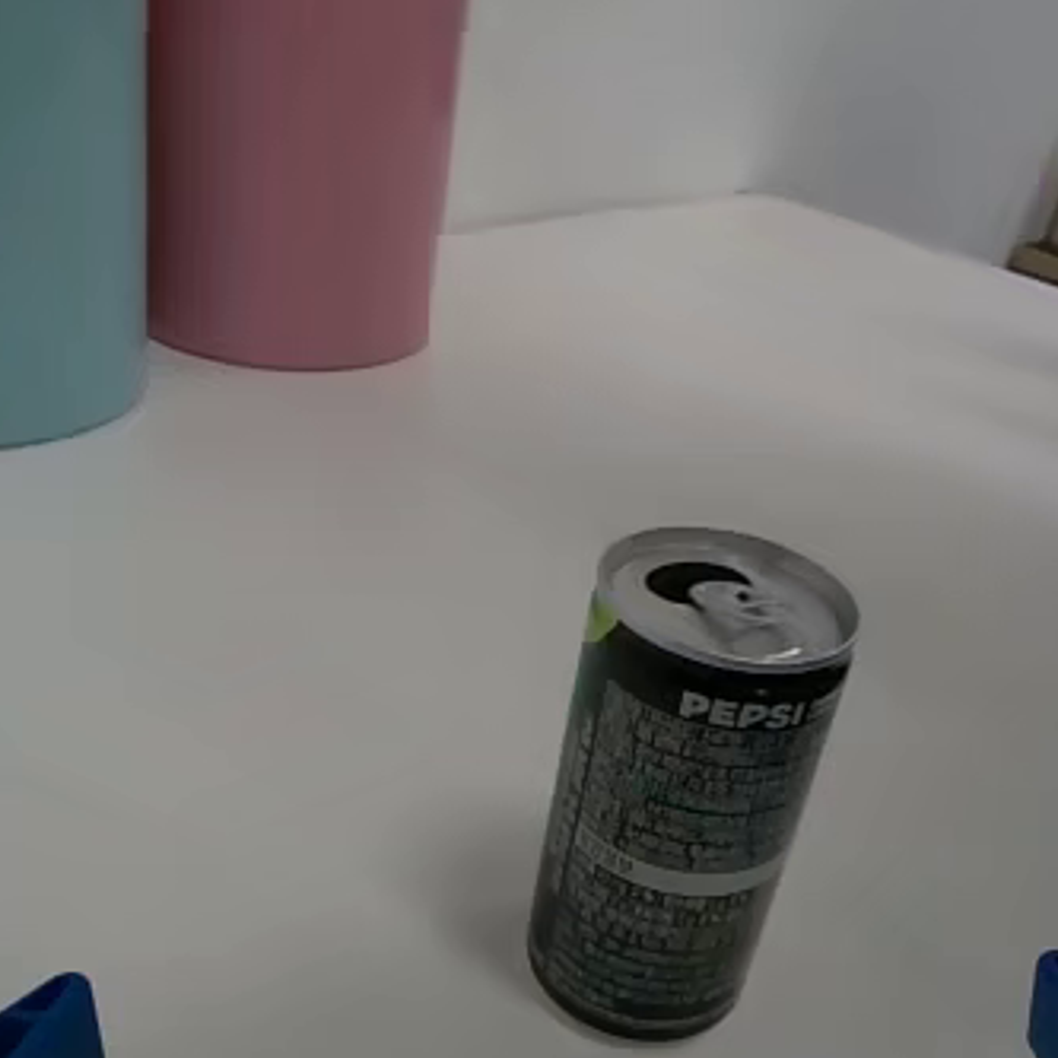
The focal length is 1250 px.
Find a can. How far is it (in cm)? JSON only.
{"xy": [700, 710], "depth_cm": 23.0}
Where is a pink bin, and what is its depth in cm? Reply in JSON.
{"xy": [309, 17], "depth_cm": 49.8}
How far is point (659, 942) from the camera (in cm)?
26.1
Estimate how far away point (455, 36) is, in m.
0.551
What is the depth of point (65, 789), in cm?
32.1
